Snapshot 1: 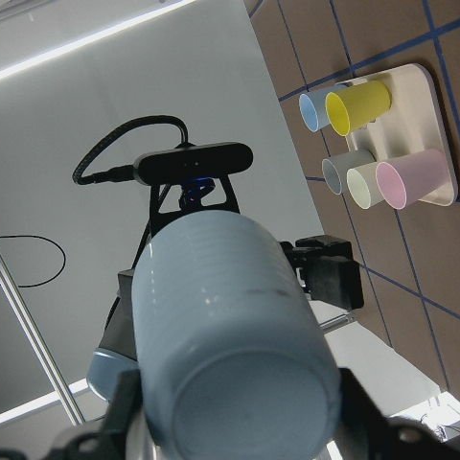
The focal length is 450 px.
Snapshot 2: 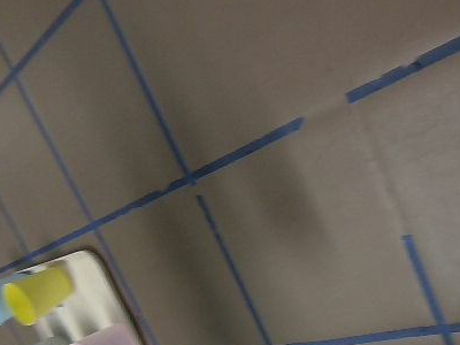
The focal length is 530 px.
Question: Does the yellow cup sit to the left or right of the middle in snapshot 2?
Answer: left

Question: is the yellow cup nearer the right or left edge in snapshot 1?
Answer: right

